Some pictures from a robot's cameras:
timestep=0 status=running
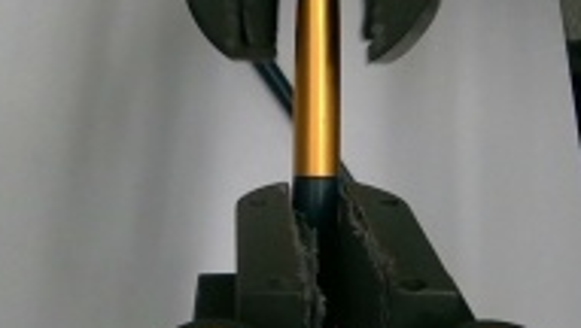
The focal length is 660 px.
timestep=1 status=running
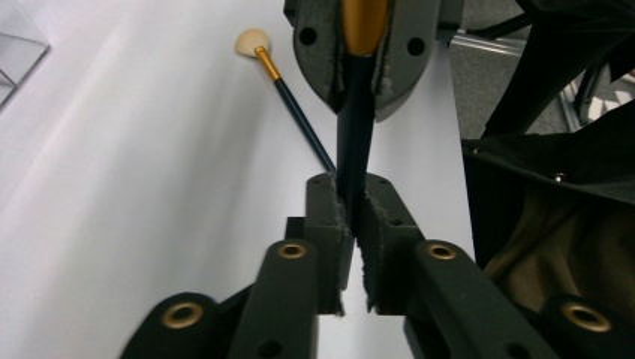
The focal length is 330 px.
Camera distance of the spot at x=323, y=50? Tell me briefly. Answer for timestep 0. Close to 0.098 meters.
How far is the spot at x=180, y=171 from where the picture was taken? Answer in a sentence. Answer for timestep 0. It's roughly 0.226 meters from the lens.
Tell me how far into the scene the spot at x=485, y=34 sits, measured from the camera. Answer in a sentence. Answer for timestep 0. The depth is 0.256 meters.
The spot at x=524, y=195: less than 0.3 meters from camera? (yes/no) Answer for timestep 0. yes
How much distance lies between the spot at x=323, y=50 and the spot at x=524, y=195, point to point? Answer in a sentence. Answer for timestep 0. It's about 0.154 meters.
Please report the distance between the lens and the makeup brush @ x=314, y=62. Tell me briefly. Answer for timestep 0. 0.097 meters, roughly.
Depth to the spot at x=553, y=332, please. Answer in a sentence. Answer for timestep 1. That's 0.051 meters.
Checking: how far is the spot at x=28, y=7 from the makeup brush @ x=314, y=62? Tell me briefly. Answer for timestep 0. Looks like 0.190 meters.
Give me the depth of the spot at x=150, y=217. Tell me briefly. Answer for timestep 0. Somewhere near 0.219 meters.
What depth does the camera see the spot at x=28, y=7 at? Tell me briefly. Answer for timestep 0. 0.250 meters or so.
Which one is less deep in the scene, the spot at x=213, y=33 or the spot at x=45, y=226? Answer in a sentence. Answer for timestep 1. The nearer one is the spot at x=45, y=226.
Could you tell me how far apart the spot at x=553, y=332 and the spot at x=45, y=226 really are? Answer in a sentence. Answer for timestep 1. My estimate is 0.227 meters.
